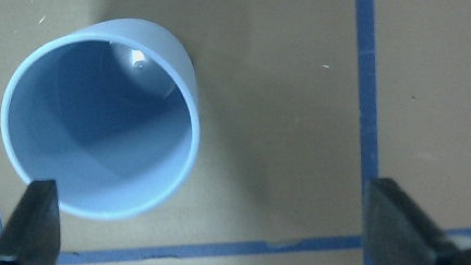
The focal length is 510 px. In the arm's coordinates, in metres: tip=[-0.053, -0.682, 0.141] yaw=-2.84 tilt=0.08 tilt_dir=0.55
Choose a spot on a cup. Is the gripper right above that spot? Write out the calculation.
Cup: at (100, 111)
Where the gripper would land: (218, 78)
Gap right in the image: about -0.065 m
Gap up in the image: about -0.013 m
Image right, in the arm's axes = (cos(yaw), sin(yaw)) = (cos(-2.84), sin(-2.84)) = (-0.955, -0.297)
Image up, in the arm's axes = (-sin(yaw), cos(yaw)) = (0.297, -0.955)
Move = gap right * image right + gap up * image up = -0.065 * (-0.955, -0.297) + (-0.013) * (0.297, -0.955) = (0.058, 0.032) m
Goal = tip + move = (-0.053, -0.682) + (0.058, 0.032) = (0.005, -0.650) m
Distance to move = sqrt(0.058^2 + 0.032^2) = 0.066 m
Lined up (within 0.02 m)? 0.066 >= 0.02, so no
